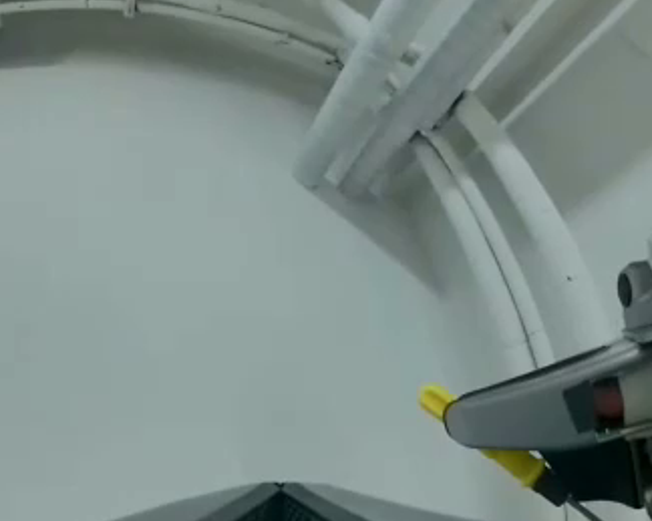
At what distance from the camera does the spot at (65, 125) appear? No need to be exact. Depth: 74 cm.
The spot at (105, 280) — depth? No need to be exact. Depth: 56 cm.
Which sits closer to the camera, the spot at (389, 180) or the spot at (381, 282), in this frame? Going with the spot at (381, 282).
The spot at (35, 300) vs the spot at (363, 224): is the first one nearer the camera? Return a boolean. True
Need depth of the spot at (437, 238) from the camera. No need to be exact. Close to 122 cm.
